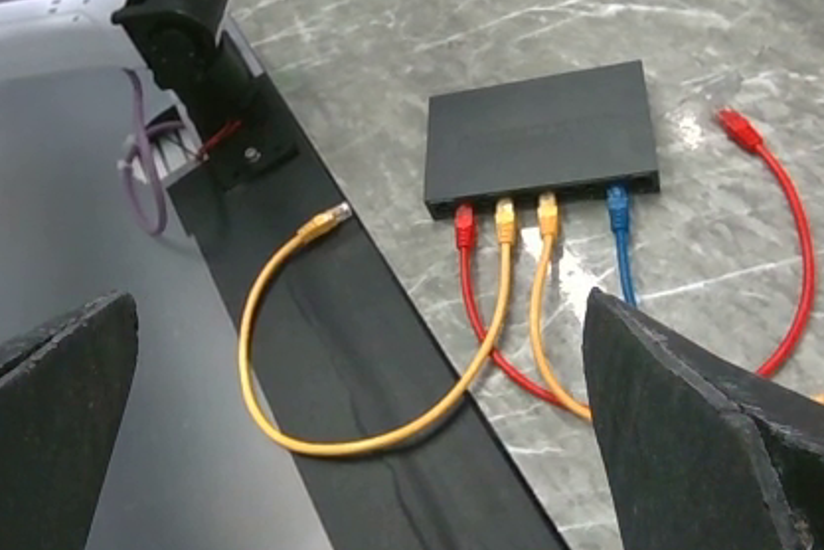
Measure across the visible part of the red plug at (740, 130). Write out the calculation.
Physical span ≈ 3.6 cm
Opposite edges: (721, 111), (759, 148)
Span in pixels = sqrt((759 - 721)^2 + (148 - 111)^2) = 53 px
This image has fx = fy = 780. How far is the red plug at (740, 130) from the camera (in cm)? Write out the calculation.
Depth = focal length * physical span / span in pixels = 780 * 3.6 / 53 = 53.0 cm
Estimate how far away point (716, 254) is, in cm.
48.1
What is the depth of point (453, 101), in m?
0.593
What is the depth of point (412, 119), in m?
0.631
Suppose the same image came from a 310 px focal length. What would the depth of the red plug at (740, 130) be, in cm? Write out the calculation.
Depth = focal length * physical span / span in pixels = 310 * 3.6 / 53 = 21.1 cm
